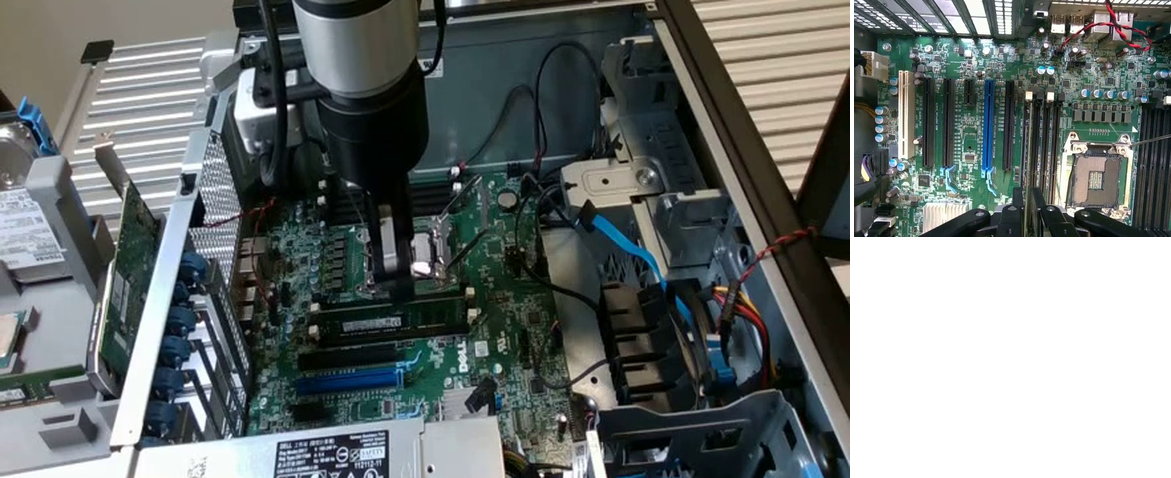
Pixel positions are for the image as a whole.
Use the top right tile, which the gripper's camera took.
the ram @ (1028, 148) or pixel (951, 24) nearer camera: Pixel (951, 24).
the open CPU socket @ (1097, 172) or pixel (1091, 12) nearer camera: Pixel (1091, 12).
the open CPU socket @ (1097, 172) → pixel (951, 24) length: 0.21 m.
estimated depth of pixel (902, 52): 0.20 m.
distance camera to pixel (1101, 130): 0.20 m.
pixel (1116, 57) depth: 0.20 m.
